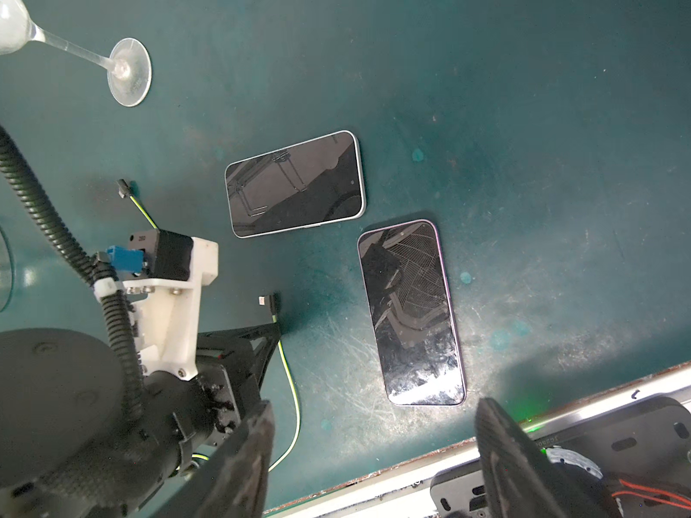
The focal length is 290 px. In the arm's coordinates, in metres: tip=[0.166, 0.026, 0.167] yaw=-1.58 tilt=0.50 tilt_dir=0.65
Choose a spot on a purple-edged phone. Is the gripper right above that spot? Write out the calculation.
Purple-edged phone: at (401, 260)
Where the gripper would land: (431, 305)
Error right in the picture: about -0.026 m
Error up in the picture: about 0.035 m
Picture right, in the arm's axes = (cos(yaw), sin(yaw)) = (cos(-1.58), sin(-1.58)) = (-0.009, -1.000)
Picture up, in the arm's axes = (-sin(yaw), cos(yaw)) = (1.000, -0.009)
Move = error right * picture right + error up * picture up = -0.026 * (-0.009, -1.000) + 0.035 * (1.000, -0.009) = (0.035, 0.026) m
Goal = tip + move = (0.166, 0.026) + (0.035, 0.026) = (0.201, 0.052) m
Distance to move = sqrt(0.035^2 + 0.026^2) = 0.044 m
Lined up (within 0.02 m)? 0.044 >= 0.02, so no
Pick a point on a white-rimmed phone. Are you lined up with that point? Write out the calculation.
White-rimmed phone: at (294, 187)
Where the gripper would land: (431, 305)
Error right in the picture: about -0.130 m
Error up in the picture: about 0.096 m
Picture right, in the arm's axes = (cos(yaw), sin(yaw)) = (cos(-1.58), sin(-1.58)) = (-0.009, -1.000)
Picture up, in the arm's axes = (-sin(yaw), cos(yaw)) = (1.000, -0.009)
Move = error right * picture right + error up * picture up = -0.130 * (-0.009, -1.000) + 0.096 * (1.000, -0.009) = (0.097, 0.129) m
Goal = tip + move = (0.166, 0.026) + (0.097, 0.129) = (0.263, 0.155) m
Distance to move = sqrt(0.097^2 + 0.129^2) = 0.161 m
Lined up (within 0.02 m)? 0.161 >= 0.02, so no
